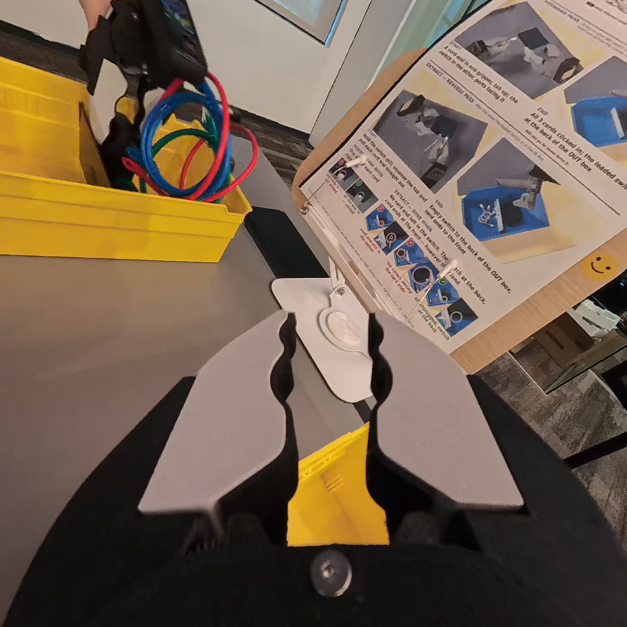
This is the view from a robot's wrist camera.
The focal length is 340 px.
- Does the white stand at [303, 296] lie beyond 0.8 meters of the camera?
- no
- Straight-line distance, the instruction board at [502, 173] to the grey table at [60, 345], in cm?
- Estimated: 44.6 centimeters.
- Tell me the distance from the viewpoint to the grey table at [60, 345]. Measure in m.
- Roughly 0.330 meters.
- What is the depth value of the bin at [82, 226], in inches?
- It's roughly 14.6 inches from the lens.
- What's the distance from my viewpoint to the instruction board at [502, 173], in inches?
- It's 12.9 inches away.
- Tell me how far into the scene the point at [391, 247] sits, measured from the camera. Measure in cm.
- It's roughly 37.8 centimeters from the lens.
